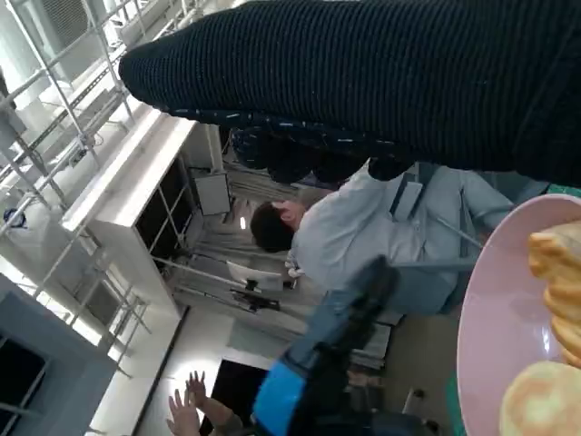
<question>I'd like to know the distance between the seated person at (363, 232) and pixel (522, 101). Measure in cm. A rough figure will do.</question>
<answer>about 102 centimetres</answer>
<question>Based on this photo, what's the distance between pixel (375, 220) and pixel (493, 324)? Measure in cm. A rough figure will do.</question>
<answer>about 78 centimetres</answer>
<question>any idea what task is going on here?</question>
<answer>It looks like the gripper is working near a plate of bread-like food, maybe to pick or place a piece, but one frame doesn't confirm it.</answer>
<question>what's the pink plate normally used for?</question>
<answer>It's normally used for holding or serving food.</answer>
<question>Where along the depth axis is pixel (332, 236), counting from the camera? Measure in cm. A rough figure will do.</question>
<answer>about 109 centimetres</answer>
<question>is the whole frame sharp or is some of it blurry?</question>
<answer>Some of it is blurry, notably the black and blue object near the bottom centre.</answer>
